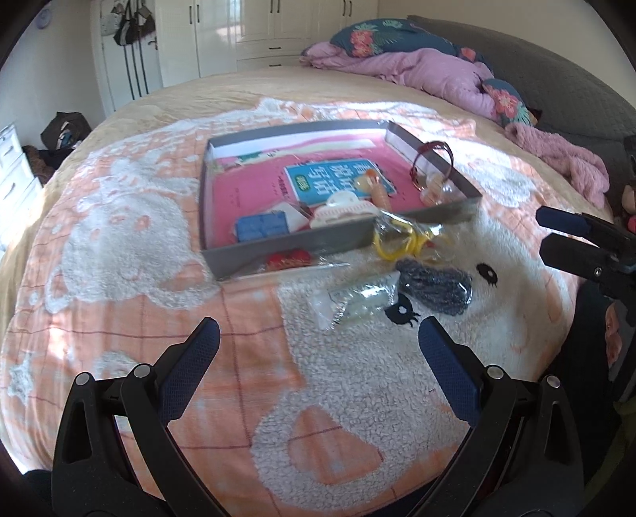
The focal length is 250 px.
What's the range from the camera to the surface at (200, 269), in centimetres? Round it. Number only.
20
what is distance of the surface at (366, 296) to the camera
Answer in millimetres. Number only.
172
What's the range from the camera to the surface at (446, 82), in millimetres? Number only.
796
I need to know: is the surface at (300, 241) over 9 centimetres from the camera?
yes
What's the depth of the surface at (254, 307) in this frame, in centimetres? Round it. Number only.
18
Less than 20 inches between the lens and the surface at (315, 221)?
yes
